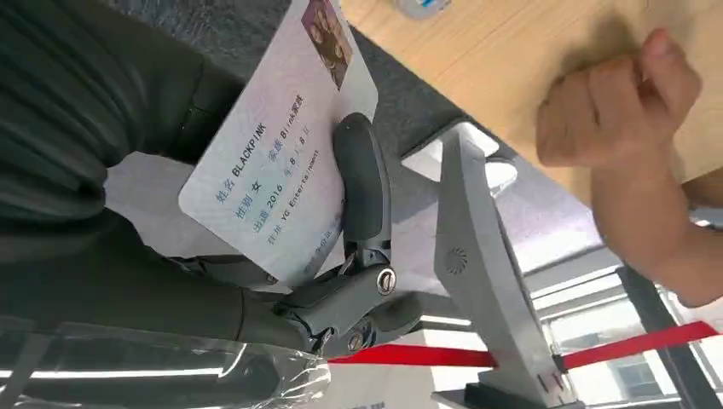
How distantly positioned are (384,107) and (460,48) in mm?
976

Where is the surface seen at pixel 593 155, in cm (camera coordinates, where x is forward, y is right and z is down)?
(27.1, 17.2, -3.8)

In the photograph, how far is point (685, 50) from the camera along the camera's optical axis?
0.28 metres

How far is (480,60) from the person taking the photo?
0.844ft

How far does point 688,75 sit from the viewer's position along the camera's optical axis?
0.24 metres

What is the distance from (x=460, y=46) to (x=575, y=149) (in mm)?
121

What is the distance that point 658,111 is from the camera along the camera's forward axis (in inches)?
9.88

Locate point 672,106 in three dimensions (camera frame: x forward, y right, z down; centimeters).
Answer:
(25.0, 21.3, -6.9)

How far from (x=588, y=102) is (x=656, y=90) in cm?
4.1

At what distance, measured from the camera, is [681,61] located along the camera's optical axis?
0.768ft

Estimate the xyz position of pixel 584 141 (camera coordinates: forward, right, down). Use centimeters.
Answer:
(27.1, 16.5, -4.9)

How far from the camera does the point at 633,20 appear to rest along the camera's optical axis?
0.24 metres

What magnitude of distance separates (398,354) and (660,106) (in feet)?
2.20

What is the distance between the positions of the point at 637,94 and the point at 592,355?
1.24m

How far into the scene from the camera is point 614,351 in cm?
115.8

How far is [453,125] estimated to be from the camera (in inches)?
51.27

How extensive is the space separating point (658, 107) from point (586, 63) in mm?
58

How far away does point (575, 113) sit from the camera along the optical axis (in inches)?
10.79
